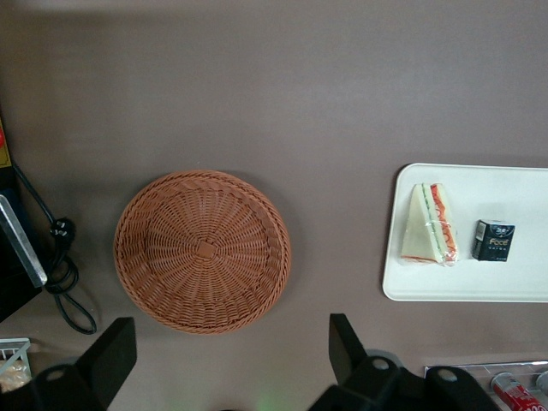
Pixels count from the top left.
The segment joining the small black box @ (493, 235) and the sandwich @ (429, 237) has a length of 5.1 in.
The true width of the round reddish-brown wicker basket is 11.3 in.
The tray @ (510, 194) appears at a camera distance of 23.8 in.
